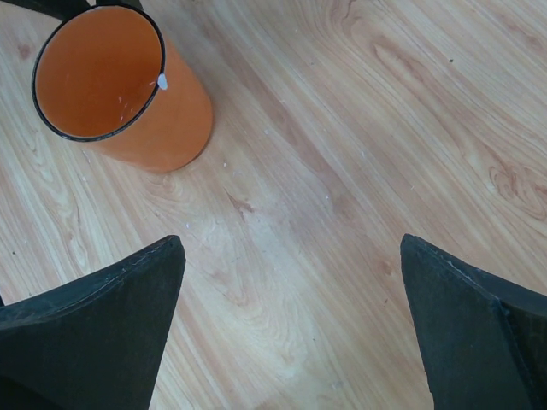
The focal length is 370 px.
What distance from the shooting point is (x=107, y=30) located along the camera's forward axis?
0.243 metres

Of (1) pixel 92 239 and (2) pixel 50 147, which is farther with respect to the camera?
(2) pixel 50 147

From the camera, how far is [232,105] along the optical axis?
0.291 metres

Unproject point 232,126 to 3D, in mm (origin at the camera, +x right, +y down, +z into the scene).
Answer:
(-31, -61, 287)

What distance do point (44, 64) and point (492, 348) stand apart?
0.885ft

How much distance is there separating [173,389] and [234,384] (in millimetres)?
44

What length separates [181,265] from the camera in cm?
15.2

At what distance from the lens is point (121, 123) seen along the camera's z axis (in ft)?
0.984

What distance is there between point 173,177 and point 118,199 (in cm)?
4.9

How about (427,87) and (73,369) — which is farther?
(427,87)

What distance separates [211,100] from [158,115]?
88 millimetres

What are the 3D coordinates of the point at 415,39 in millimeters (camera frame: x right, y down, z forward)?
(107, -124, 268)

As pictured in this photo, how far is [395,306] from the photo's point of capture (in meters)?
0.237

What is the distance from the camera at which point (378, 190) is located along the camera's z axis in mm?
254

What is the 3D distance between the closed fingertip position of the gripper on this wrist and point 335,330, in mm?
121

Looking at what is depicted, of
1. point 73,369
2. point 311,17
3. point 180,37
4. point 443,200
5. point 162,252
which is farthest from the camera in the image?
point 180,37

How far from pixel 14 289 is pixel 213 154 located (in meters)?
0.194

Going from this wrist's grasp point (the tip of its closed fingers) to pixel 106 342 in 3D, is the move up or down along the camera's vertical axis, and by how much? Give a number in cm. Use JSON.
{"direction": "down", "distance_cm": 1.7}

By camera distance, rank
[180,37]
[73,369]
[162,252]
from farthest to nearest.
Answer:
[180,37] → [162,252] → [73,369]

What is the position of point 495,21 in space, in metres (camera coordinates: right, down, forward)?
(0.163, -0.134, 0.257)

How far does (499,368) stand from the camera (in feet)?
0.248

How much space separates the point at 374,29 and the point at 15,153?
1.048ft

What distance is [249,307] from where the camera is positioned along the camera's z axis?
10.18 inches

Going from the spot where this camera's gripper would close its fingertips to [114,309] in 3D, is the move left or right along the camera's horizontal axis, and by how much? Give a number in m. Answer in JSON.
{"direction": "left", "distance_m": 0.043}

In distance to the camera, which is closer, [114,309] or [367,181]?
[114,309]

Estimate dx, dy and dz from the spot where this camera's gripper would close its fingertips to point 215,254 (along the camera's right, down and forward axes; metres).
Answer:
(-0.044, 0.019, 0.122)

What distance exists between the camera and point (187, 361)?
0.261m
